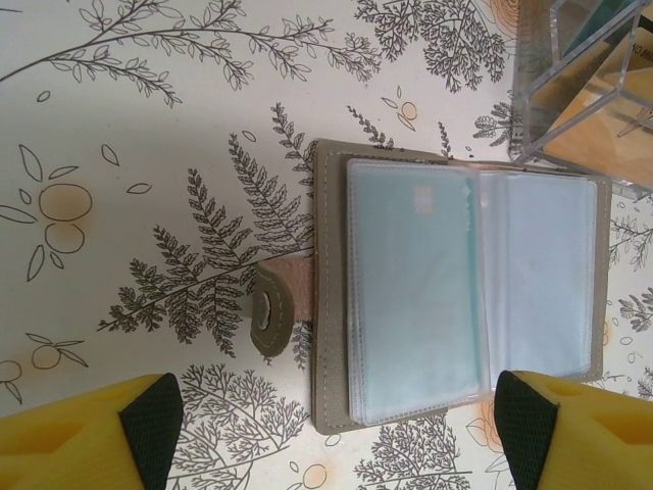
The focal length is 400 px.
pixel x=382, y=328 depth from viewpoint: 14.7 cm
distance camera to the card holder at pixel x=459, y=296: 15.9 cm
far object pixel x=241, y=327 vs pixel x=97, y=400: Pixel x=241, y=327
